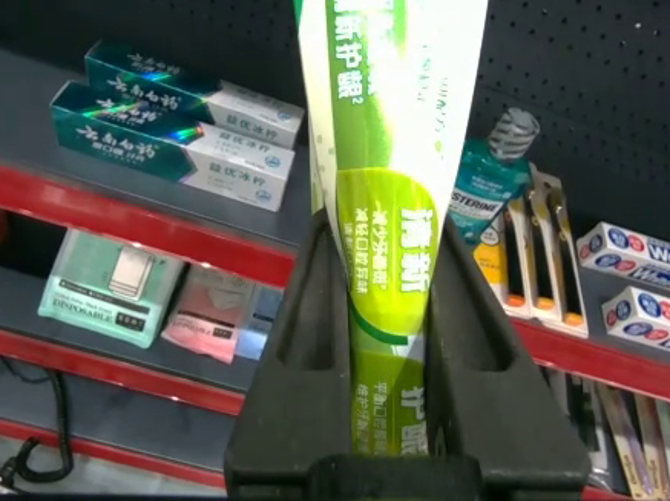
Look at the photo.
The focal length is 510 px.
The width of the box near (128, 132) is 60 millimetres.
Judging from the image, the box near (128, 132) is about 213 millimetres long.
